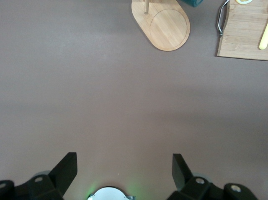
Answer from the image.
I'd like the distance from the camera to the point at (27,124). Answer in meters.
roughly 0.616 meters
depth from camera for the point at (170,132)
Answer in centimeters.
roughly 61.2 centimeters
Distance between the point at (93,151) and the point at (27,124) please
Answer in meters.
roughly 0.272 meters
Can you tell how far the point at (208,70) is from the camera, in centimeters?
roughly 55.7 centimeters
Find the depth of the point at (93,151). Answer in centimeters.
roughly 63.8 centimeters
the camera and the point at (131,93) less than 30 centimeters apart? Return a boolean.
false
